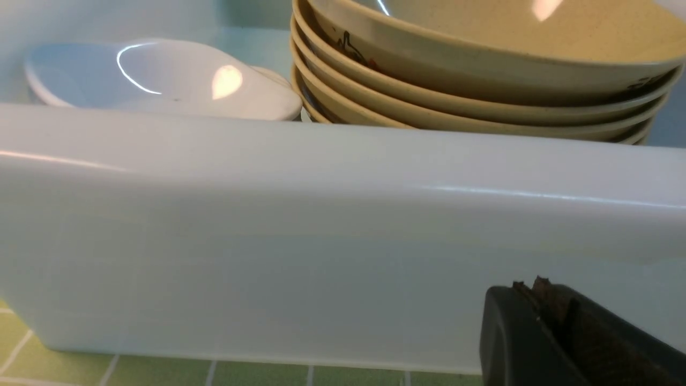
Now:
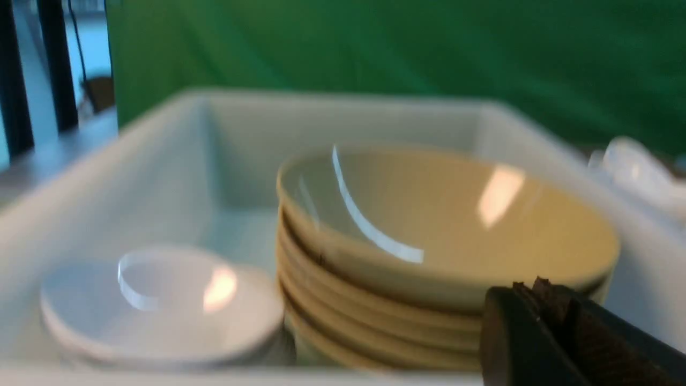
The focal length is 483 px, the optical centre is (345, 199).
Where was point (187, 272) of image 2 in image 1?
[190, 64]
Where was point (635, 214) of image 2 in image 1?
out of view
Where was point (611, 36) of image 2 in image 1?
out of view
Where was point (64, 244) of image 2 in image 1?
[46, 19]
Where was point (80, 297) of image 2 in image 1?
[71, 78]
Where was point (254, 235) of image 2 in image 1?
[264, 48]
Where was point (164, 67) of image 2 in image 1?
out of view
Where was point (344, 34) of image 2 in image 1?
out of view
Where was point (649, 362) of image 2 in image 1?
on the gripper
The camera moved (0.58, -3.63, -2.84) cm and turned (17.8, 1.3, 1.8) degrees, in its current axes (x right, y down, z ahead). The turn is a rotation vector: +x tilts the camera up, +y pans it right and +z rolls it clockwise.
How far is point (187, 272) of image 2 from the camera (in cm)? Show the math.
Same point in image 1: (190, 64)
Lens distortion: small
Corrected for the turn = (190, 64) rotated by (-17.8, -1.3, -1.8) degrees = (182, 222)
Parallax in y = 222 - 272 = -50 px
Pixels from centre = 222 - 199 = 23 px
Depth = (focal length * move down - pixels from centre * move ahead) / parallax = (483 * (-3.63) - 23 * (-2.84)) / (-50) = (-1753.29 - (-65.32)) / (-50) = -1687.97 / (-50) = 33.8 cm
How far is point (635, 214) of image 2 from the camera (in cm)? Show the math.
Same point in image 1: out of view, so can't triangulate
Estimated depth: about 30.7 cm
